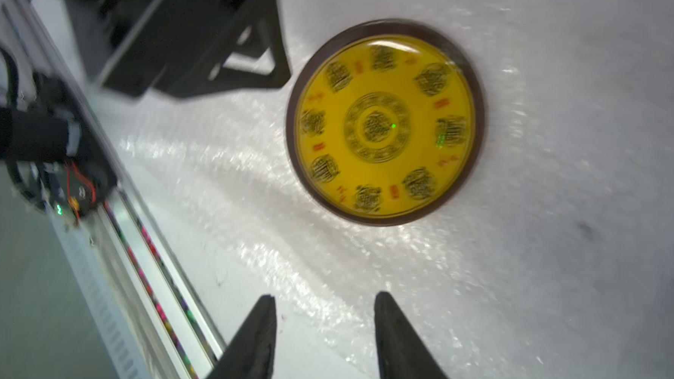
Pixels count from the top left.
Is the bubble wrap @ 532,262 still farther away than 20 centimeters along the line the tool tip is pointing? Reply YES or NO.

NO

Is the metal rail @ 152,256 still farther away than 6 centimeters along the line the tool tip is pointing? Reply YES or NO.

YES

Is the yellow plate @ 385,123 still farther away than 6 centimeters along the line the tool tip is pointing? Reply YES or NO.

YES

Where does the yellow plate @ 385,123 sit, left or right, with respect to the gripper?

The yellow plate @ 385,123? right.

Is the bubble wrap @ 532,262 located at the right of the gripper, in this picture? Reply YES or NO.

YES

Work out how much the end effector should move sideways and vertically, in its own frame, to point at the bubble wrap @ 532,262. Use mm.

To center the bubble wrap @ 532,262 on the tool axis, the gripper moves 144 millimeters right and 46 millimeters down.

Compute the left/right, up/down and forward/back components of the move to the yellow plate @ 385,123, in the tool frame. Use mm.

Move the gripper 51 millimeters right, 23 millimeters up and 145 millimeters forward.

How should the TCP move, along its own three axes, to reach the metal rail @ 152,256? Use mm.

Measured from the fingertips in the gripper's frame, the metal rail @ 152,256 lies 197 millimeters left, 128 millimeters down and 154 millimeters forward.

